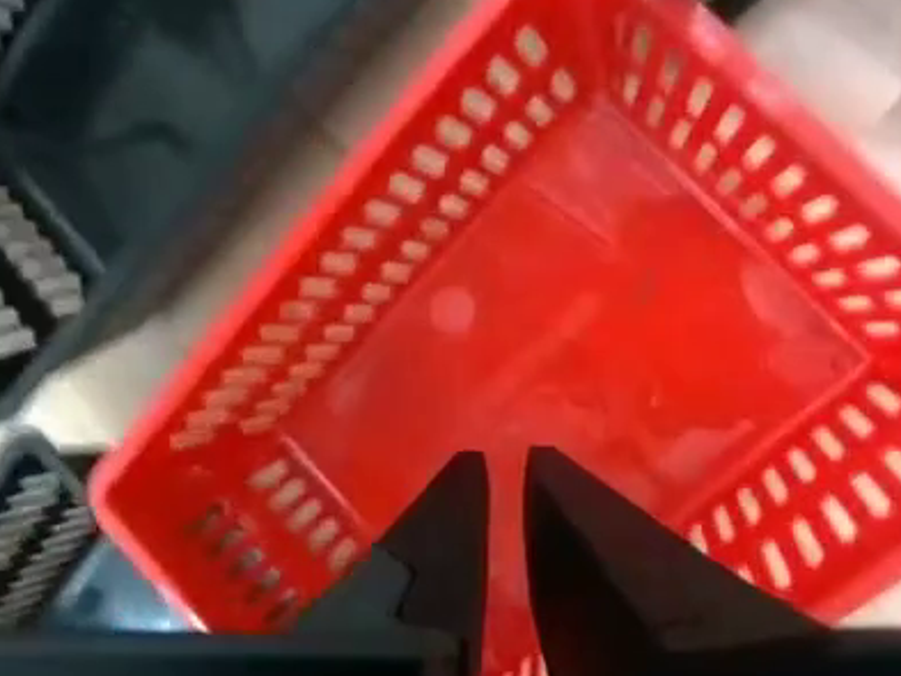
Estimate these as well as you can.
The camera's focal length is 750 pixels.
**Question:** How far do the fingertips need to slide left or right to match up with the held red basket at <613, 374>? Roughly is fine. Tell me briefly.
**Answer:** Estimate: 3 centimetres to the right.

